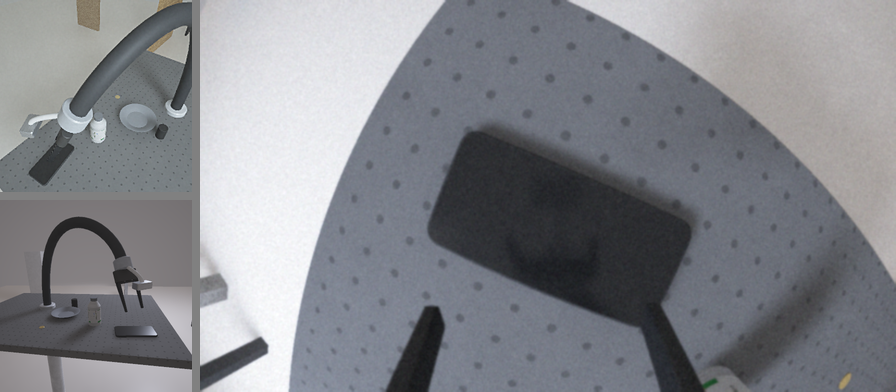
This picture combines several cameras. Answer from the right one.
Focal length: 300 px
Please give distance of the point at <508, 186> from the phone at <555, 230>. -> Around 3.8 cm.
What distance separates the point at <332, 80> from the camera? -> Around 104.0 cm.
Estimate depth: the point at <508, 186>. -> Around 17.3 cm.
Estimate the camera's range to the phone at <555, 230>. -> Around 17.3 cm.
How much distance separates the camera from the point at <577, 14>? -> Around 17.9 cm.
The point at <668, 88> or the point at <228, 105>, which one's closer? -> The point at <668, 88>.
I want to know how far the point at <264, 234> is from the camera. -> Around 106.2 cm.
